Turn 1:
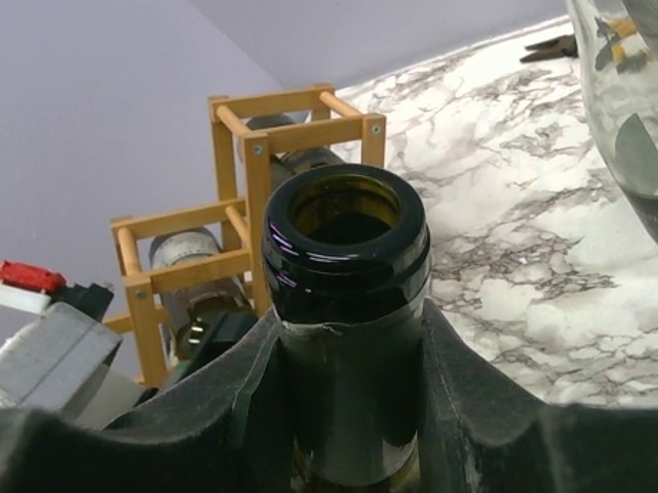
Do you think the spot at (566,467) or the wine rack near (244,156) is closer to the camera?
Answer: spot at (566,467)
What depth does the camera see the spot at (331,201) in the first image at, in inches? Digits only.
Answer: 4.4
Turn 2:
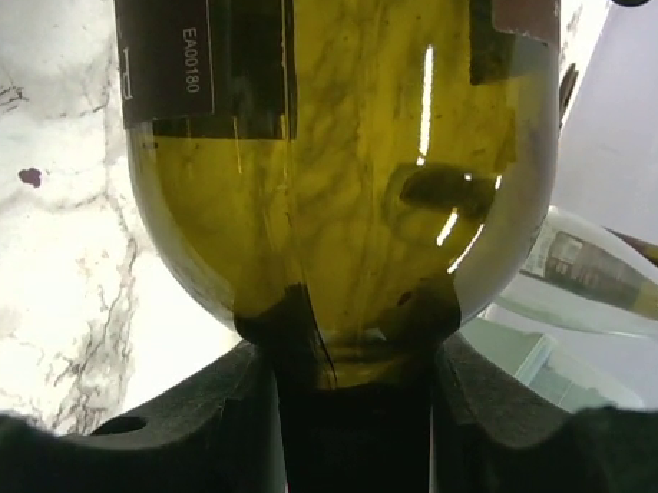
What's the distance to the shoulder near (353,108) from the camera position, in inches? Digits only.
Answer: 3.3
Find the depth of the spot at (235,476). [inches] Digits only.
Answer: 3.3
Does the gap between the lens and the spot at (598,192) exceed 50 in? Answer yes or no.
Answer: no
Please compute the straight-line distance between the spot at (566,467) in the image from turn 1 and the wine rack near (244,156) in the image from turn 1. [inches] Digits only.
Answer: 16.8
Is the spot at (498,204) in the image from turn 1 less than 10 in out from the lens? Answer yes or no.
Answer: no
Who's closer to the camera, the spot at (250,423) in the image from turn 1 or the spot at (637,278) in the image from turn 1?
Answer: spot at (250,423) in the image from turn 1
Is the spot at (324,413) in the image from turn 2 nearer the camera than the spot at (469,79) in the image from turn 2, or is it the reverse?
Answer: spot at (469,79) in the image from turn 2
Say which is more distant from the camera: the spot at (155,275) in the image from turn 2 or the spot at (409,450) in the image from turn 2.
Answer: spot at (155,275) in the image from turn 2
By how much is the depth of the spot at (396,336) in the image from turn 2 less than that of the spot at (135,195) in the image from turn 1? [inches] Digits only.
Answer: 27.4
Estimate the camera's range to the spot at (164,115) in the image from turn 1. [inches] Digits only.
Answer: 32.5
